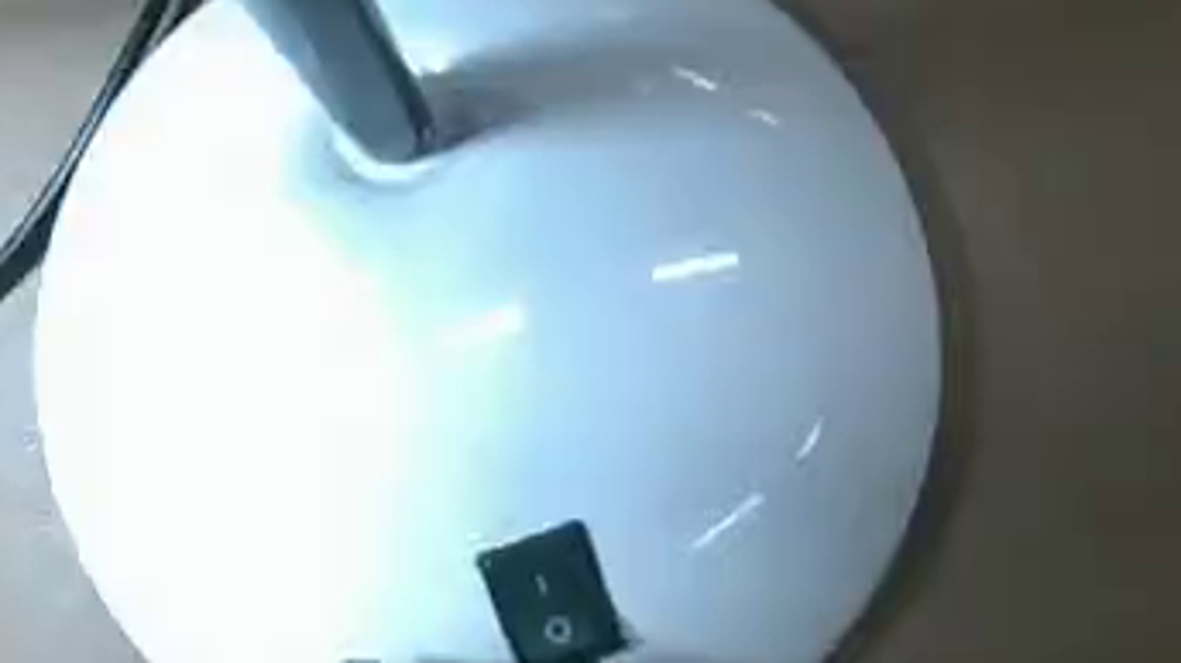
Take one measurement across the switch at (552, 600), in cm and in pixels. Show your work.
Physical span ≈ 1.5 cm
Opposite edges: (499, 620), (603, 583)
Apparent span = √((603 - 499)² + (620 - 583)²) = 110 px
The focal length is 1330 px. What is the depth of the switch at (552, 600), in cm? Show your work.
Distance = focal length × physical span / apparent span = 1330 × 1.5 / 110 = 18.1 cm
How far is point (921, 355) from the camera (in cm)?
19.7
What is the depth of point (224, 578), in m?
0.199
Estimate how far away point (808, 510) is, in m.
0.193
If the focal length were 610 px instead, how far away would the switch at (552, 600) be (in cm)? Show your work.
Distance = focal length × physical span / apparent span = 610 × 1.5 / 110 = 8.3 cm
